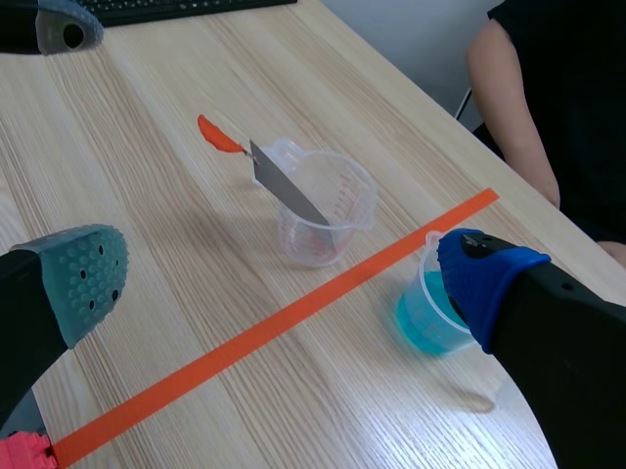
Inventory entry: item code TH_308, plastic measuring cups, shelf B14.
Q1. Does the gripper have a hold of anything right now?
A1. Nothing clearly held; one fingertip overlaps a cup.

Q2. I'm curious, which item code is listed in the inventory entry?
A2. The item code listed is TH_308.

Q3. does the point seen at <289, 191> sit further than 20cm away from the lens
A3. Yes.

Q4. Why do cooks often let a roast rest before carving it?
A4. Resting helps the meat hold on to more of its juices when it is cut.

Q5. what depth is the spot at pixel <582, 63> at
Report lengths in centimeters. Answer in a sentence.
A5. The distance from the camera to the spot at pixel <582, 63> is 60.9cm.

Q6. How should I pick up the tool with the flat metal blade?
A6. Take it by its orange handle and lift it out gently so the cup doesn't tip over.

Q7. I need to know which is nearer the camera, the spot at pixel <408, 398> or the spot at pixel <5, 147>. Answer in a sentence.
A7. Weighing the spot at pixel <408, 398> against the spot at pixel <5, 147> for camera distance, the nearer is the spot at pixel <408, 398>.

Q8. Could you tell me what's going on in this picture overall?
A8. A light wood-grain table holds two clear plastic measuring cups, one with a metal-bladed tool leaning in it and the other containing bright blue liquid. An orange strip runs across the tabletop between them. Dark gripper parts with teal and blue tips reach in from the edges, and a person in dark clothing is partly visible at the upper right.

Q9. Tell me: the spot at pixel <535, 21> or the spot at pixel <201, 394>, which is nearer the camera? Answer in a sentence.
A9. In this photo, of the spot at pixel <535, 21> and the spot at pixel <201, 394>, the one closer to the camera is the spot at pixel <201, 394>.

